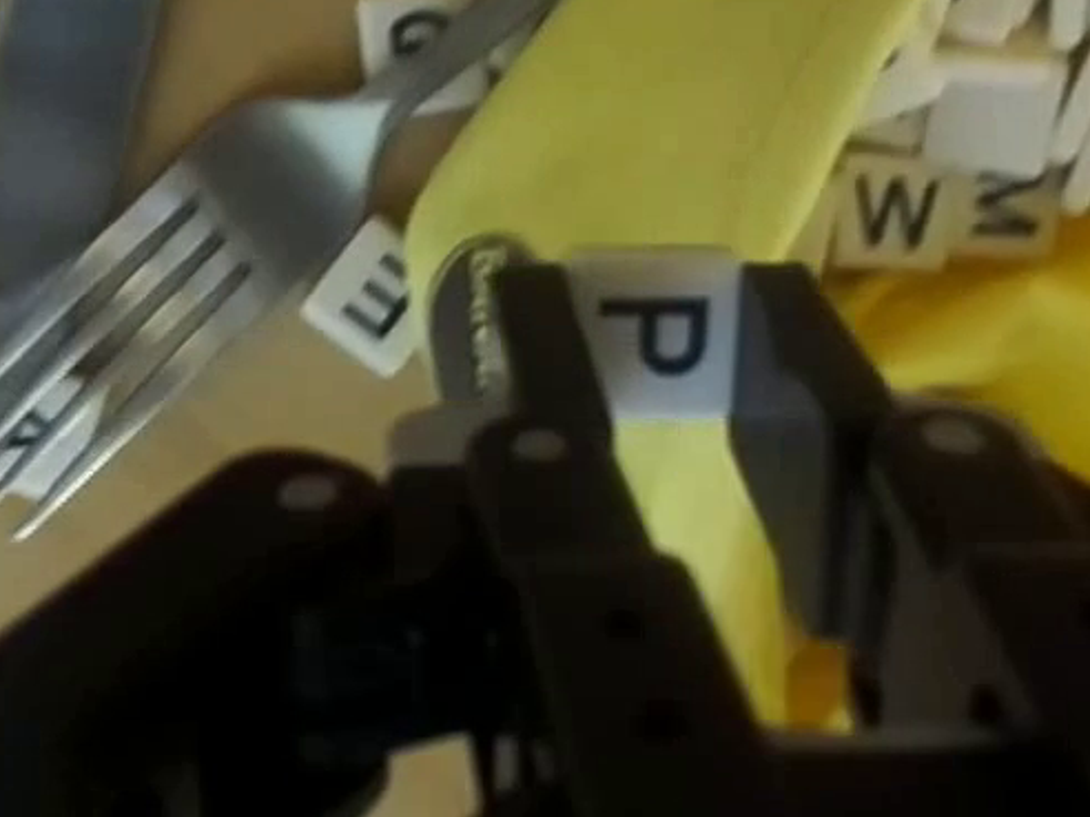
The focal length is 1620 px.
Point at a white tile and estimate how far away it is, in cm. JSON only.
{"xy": [659, 295], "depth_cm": 17.1}
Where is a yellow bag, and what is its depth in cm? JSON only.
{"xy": [659, 129], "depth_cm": 22.0}
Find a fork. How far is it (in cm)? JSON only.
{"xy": [227, 240], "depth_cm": 24.4}
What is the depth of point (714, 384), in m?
0.17
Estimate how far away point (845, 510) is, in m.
0.14
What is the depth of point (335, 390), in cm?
25.3
